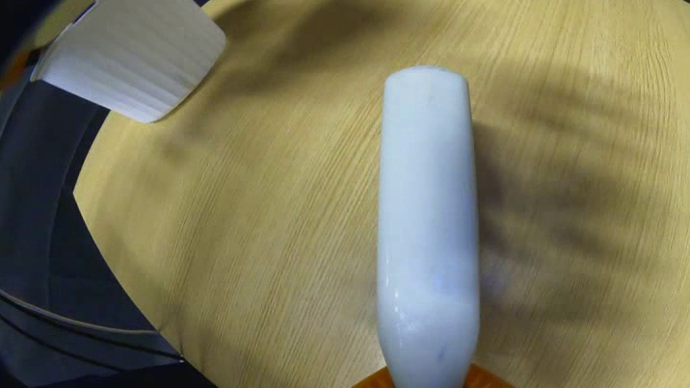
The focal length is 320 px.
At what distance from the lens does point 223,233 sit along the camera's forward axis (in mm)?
229

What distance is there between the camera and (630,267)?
0.111m

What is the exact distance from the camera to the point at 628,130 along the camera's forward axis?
0.129 metres

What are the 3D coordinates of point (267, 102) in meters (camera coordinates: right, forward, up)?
(-0.069, 0.248, 0.088)

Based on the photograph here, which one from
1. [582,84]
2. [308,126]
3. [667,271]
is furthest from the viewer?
[308,126]

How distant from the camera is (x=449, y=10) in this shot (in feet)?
0.700

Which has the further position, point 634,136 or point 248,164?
point 248,164

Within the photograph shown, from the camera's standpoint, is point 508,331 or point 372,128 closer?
point 508,331

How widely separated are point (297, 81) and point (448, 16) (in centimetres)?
14.0

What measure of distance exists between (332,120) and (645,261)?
0.229 metres

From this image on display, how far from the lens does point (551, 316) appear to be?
0.408 ft

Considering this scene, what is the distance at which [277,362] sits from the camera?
7.24 inches

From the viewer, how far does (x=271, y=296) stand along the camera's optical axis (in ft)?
0.648

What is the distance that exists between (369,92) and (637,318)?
0.244 meters

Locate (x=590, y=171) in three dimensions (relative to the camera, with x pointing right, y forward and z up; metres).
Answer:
(0.137, 0.135, 0.019)

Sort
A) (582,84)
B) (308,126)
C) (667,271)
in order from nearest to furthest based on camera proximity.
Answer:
1. (667,271)
2. (582,84)
3. (308,126)

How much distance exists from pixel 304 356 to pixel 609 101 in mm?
281

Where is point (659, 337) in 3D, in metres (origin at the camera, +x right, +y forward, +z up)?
(0.178, 0.088, -0.092)

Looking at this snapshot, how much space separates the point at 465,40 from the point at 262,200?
20.2 centimetres

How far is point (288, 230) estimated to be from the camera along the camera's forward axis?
203 mm

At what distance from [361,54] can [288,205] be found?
14.4 centimetres

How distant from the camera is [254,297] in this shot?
203mm
